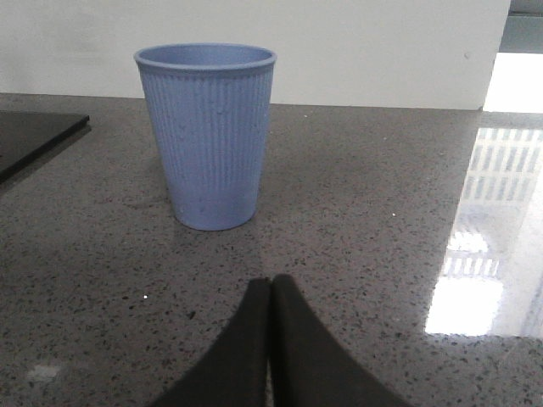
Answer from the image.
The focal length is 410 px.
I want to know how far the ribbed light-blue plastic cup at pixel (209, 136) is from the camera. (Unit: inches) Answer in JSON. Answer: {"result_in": 9.2}
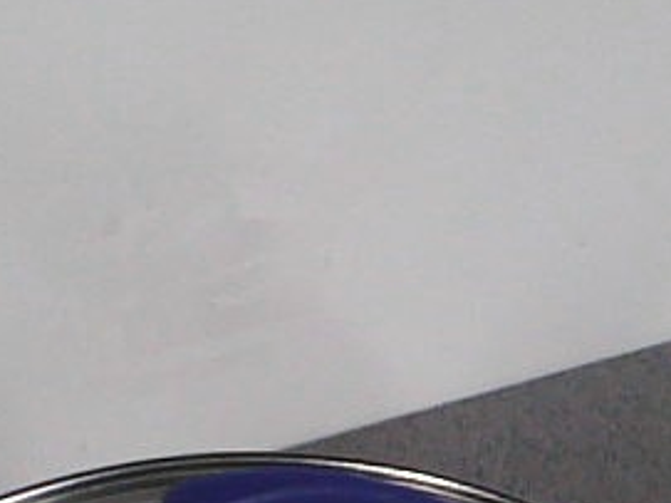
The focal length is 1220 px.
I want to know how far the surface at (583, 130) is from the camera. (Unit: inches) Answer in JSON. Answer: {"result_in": 18.4}
